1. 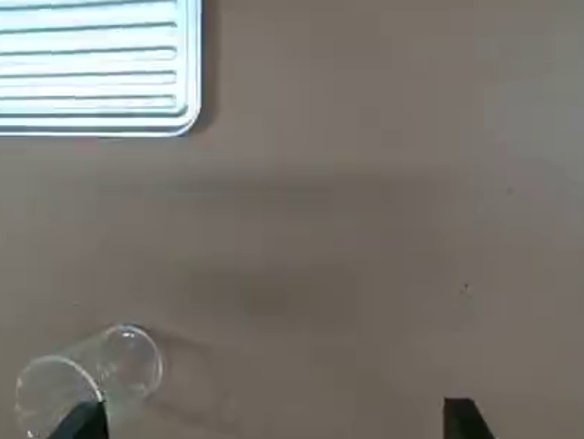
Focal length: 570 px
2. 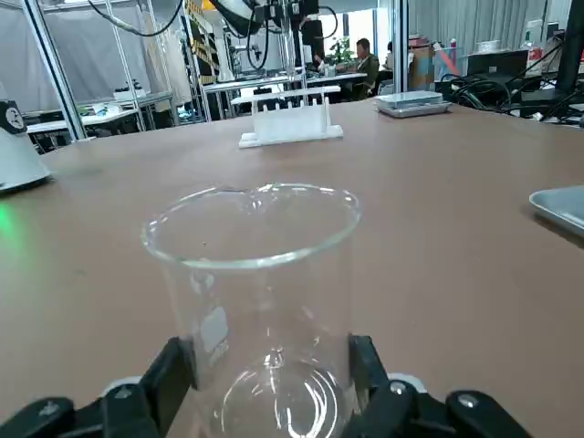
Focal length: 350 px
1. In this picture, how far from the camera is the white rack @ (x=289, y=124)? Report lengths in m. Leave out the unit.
0.743
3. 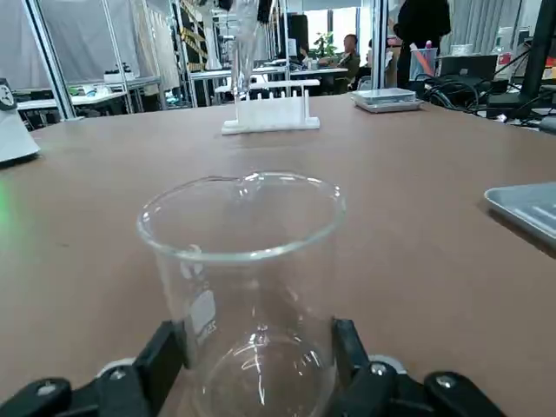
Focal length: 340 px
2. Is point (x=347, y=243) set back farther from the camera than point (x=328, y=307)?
yes
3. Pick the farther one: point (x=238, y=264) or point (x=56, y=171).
point (x=56, y=171)
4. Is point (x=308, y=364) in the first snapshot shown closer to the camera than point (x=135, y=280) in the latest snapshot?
no
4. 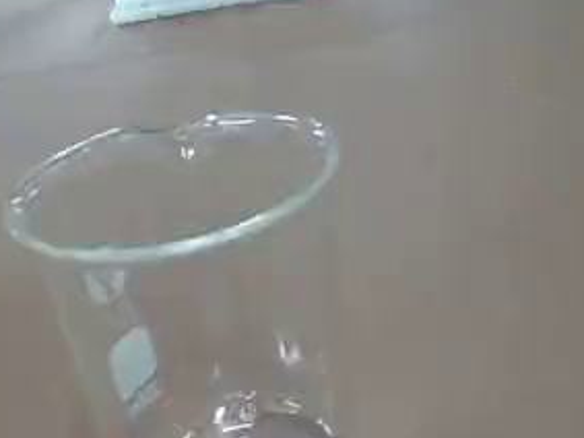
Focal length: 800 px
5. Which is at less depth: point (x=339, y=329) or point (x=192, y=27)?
point (x=339, y=329)
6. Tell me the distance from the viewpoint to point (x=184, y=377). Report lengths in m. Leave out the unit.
0.205
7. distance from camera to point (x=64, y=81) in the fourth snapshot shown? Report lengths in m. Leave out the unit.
0.651
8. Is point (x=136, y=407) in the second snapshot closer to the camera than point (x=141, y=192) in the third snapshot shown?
yes
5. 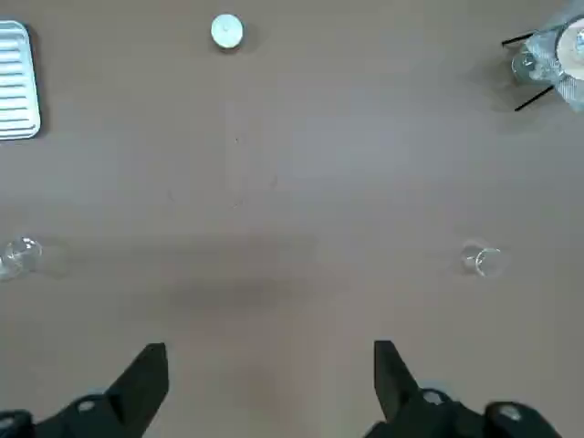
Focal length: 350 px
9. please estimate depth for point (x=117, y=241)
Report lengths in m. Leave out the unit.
0.653
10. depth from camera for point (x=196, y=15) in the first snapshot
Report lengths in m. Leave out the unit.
0.459
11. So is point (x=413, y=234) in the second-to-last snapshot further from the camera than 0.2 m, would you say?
yes
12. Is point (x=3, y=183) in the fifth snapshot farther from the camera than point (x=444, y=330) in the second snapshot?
yes
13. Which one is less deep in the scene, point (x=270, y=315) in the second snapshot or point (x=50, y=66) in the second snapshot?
point (x=270, y=315) in the second snapshot
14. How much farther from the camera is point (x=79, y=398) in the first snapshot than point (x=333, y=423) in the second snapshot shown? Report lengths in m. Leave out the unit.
0.336
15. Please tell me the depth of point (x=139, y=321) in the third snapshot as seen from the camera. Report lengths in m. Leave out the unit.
0.213
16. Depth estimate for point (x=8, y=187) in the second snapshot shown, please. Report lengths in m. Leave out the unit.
0.608
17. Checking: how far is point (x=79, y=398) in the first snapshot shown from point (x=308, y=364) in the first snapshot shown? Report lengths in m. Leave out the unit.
0.194
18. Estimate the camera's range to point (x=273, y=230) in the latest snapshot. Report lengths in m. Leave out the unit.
0.646
